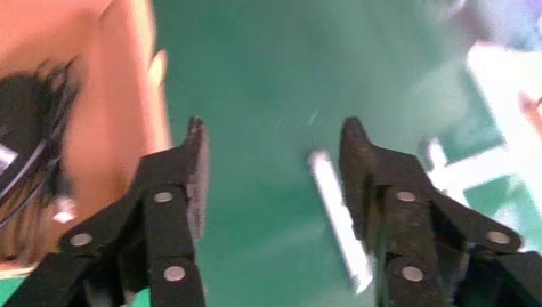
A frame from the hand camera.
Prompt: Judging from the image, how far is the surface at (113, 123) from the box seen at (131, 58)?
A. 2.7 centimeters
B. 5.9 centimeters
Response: B

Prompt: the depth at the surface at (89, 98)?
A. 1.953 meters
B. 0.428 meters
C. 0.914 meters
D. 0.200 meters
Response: B

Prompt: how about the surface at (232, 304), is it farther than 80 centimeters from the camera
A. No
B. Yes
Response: B

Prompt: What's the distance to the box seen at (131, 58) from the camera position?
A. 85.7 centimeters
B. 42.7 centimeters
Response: B

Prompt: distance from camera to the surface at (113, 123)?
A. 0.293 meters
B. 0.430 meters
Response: B

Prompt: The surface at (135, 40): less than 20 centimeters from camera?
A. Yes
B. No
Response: B

